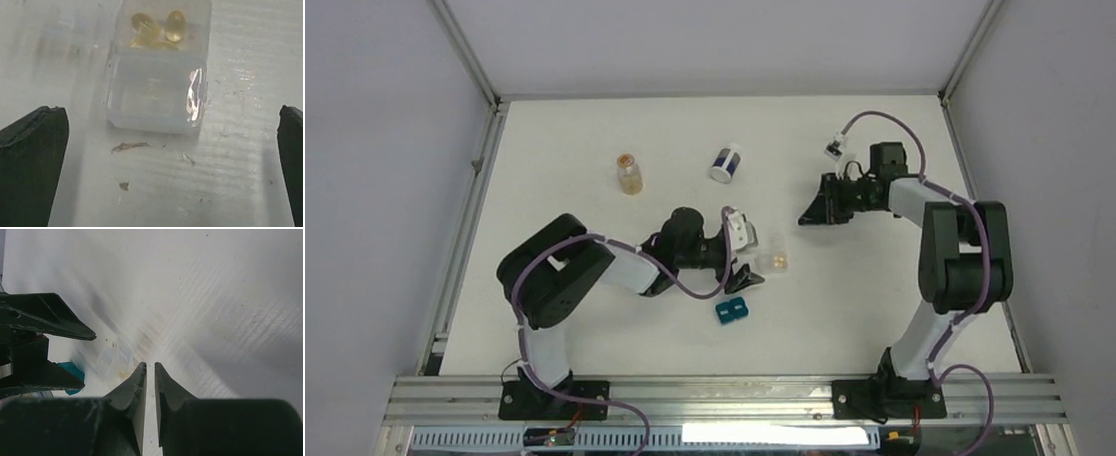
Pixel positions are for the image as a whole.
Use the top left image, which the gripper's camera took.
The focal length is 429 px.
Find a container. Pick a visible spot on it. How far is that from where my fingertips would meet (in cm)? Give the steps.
Where the fingertips would meet: pixel (169, 118), depth ≈ 14.9 cm
Container: pixel (158, 73), depth ≈ 19.3 cm
Forward = object depth − fingertip depth = 19.3 − 14.9 = 4.4 cm
Right of the fingertips ≈ -0.5 cm
Down from the fingertips ≈ -1.5 cm
Total distance = √(forward² + right² + down²) = √(4.4² + (-0.5)² + (-1.5)²) = 4.7 cm
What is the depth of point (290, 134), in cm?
13.3
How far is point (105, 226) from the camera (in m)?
0.171
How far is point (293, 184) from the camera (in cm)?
13.0
